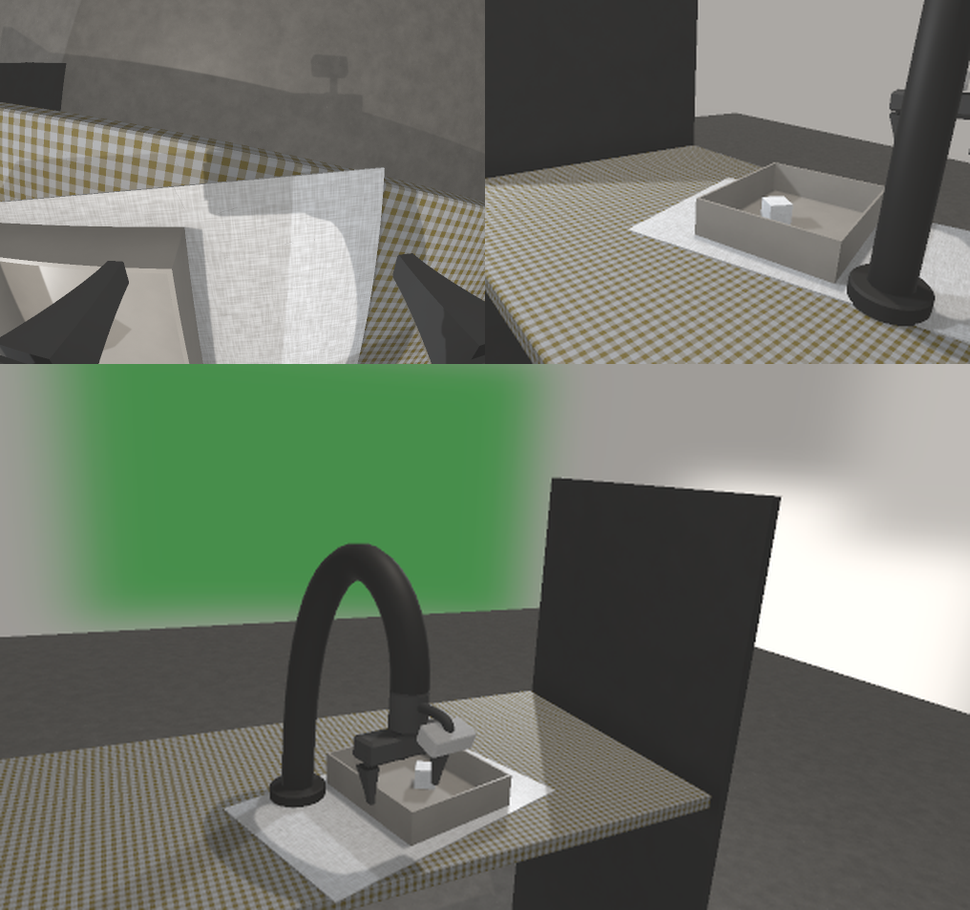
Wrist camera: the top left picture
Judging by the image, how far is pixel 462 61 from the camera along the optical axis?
0.953m

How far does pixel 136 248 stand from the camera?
7.97 inches

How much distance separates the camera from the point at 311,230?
238 millimetres

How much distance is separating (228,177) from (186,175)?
3.0cm

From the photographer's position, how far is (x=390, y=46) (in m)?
0.943

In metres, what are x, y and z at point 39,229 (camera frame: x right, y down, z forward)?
(-0.168, 0.040, 0.223)

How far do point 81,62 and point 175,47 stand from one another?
34.0 cm

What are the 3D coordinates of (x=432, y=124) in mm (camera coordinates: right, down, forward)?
(716, -216, 1035)

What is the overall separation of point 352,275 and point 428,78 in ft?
3.416

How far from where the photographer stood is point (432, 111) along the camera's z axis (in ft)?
3.345

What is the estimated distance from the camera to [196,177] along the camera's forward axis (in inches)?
8.83

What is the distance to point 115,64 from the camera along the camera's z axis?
0.947 meters

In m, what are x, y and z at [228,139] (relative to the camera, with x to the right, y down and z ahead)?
(-0.046, -0.142, 1.041)

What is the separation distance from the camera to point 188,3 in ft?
2.925

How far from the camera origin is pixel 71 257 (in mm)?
188
